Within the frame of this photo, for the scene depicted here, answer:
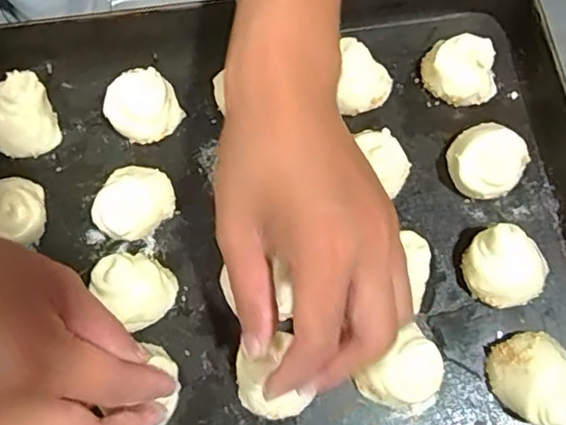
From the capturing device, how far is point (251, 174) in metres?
0.24

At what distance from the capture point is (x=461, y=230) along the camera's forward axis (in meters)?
0.34

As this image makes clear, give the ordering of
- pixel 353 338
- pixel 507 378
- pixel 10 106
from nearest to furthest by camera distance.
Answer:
1. pixel 353 338
2. pixel 507 378
3. pixel 10 106

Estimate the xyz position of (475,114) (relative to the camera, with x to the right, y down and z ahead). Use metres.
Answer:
(0.123, -0.063, 0.368)

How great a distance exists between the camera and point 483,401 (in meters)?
0.32

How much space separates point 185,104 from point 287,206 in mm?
165

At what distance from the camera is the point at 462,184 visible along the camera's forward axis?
33.8 cm

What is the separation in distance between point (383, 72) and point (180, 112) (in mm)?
131

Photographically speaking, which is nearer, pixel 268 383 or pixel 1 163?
pixel 268 383

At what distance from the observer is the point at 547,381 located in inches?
11.64

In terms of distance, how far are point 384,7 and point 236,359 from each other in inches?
9.58

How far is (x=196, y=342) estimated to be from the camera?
0.33m

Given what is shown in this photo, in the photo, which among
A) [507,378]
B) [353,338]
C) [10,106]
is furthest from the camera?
[10,106]

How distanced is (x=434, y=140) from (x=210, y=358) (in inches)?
7.56

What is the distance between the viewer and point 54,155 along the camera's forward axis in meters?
0.36

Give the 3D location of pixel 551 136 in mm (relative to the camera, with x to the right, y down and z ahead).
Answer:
(162, -46, 349)

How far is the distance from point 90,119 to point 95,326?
15.4 cm

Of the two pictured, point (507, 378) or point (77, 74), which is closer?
point (507, 378)

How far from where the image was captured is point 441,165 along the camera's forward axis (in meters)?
0.36

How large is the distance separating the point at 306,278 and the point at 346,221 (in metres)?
0.03

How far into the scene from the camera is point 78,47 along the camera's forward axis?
0.38 meters

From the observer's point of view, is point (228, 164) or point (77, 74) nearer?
point (228, 164)

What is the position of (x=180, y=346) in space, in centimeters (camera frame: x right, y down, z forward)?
(-5.8, 7.6, 32.5)
